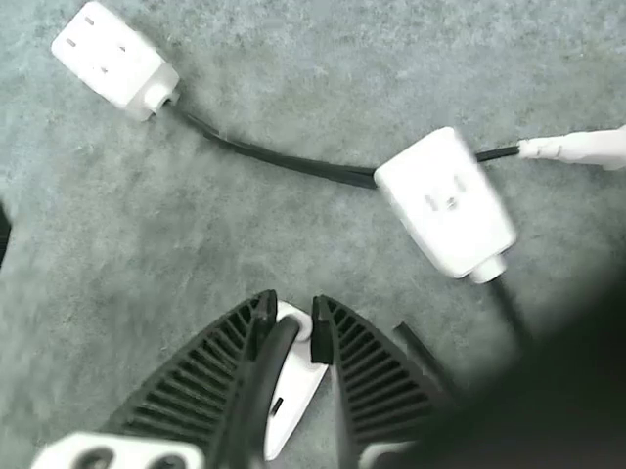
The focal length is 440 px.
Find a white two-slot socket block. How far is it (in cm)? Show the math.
Pixel: (111, 53)
Edges: (69, 22), (165, 102)
Size in pixels = √((165 - 69)² + (102 - 22)²) = 125 px
Actual size ≈ 5.6 cm
Distance = focal length · actual size / size in pixels = 440 · 5.6 / 125 = 19.7 cm
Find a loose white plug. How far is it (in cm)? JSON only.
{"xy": [576, 148], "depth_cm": 16.7}
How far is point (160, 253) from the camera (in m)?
0.186
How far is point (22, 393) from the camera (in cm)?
17.8
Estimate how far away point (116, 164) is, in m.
0.196
